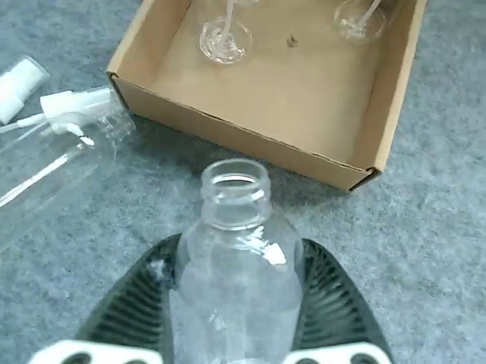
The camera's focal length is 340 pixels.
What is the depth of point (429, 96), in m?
0.238
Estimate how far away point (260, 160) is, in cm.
21.5
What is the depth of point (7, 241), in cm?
19.1
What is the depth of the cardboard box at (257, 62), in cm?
18.5
